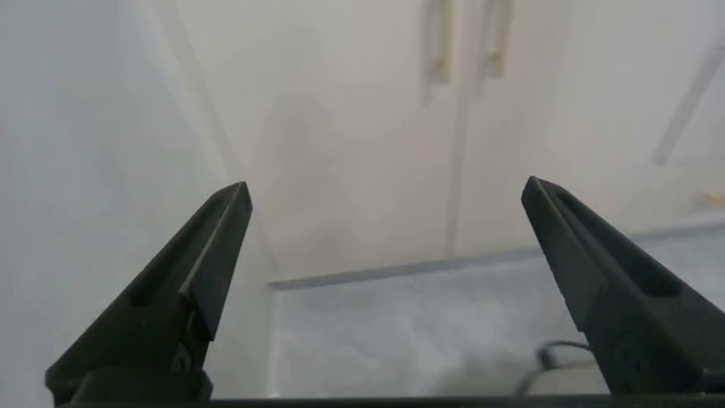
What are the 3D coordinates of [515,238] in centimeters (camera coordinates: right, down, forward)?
(35.1, 6.8, 85.5)

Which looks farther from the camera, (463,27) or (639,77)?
(639,77)

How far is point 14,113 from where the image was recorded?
0.971ft

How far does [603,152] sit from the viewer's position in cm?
71.5

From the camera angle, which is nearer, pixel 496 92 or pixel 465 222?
pixel 496 92

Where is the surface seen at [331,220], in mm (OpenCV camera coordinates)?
(-66, 22, 743)

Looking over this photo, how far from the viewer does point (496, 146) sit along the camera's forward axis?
675 millimetres

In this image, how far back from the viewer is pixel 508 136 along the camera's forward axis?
0.663m

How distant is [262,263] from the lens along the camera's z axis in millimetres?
800

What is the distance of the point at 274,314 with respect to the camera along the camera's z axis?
2.891ft

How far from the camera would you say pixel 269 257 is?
0.794 m

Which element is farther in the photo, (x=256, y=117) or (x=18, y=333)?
(x=256, y=117)

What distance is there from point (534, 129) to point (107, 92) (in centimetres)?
64.2

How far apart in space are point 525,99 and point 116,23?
1.946ft

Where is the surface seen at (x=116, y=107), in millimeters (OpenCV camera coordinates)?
(-280, -115, 410)

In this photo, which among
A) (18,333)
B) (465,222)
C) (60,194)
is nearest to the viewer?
(18,333)

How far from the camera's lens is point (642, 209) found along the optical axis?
84.2 centimetres

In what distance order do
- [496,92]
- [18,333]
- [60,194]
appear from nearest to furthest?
[18,333] → [60,194] → [496,92]

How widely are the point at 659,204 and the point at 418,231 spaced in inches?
22.35

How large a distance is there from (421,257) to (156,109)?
60.6 cm

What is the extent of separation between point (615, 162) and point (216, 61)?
0.754 metres

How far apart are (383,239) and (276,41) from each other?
0.448 meters

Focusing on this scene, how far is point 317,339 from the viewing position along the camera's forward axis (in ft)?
2.831
